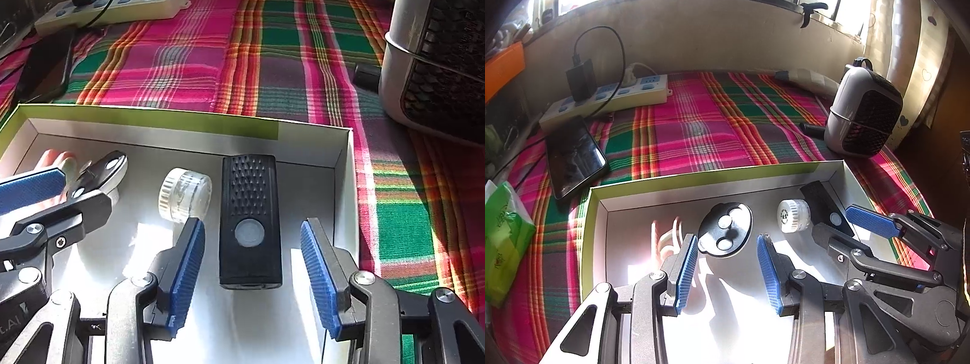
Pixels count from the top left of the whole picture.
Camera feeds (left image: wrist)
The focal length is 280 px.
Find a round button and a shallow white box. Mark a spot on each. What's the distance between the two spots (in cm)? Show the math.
Round button: pixel (249, 233), depth ≈ 11.8 cm
Shallow white box: pixel (161, 128), depth ≈ 15.6 cm
Offset across the image ≈ 7.1 cm
Depth offset = 15.6 − 11.8 = 3.8 cm
Distance = √(offset across the image² + depth offset²) = √(7.1² + 3.8²) = 8.1 cm
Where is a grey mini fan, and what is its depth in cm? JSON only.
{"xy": [465, 40], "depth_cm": 11.1}
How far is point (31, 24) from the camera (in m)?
0.37
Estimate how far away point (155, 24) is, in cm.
28.4
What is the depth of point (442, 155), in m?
0.16
